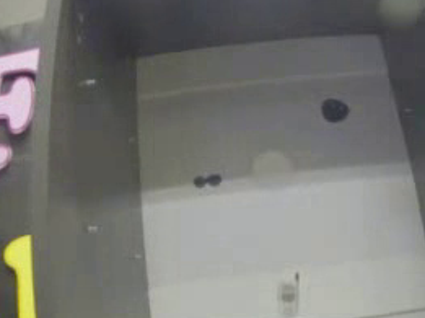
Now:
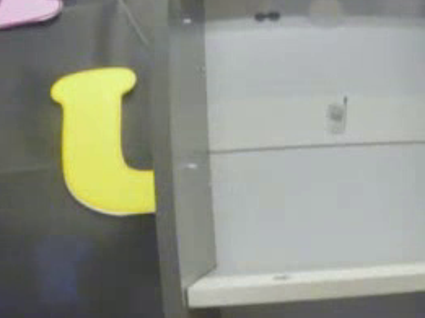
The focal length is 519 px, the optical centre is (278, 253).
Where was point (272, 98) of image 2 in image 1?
[217, 274]
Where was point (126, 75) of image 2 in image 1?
hidden
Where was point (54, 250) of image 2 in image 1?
out of view
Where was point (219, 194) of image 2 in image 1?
out of view
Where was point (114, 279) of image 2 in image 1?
out of view
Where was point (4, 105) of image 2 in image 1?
out of view
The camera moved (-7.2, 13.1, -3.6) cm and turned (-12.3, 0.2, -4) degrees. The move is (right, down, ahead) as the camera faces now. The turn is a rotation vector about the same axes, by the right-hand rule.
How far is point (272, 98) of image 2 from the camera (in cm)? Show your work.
Same point in image 1: (217, 274)
Lens distortion: too large to triangulate
Depth ≈ 71.5 cm
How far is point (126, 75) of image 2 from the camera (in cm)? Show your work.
Same point in image 1: hidden, so can't triangulate
Depth ≈ 94.4 cm
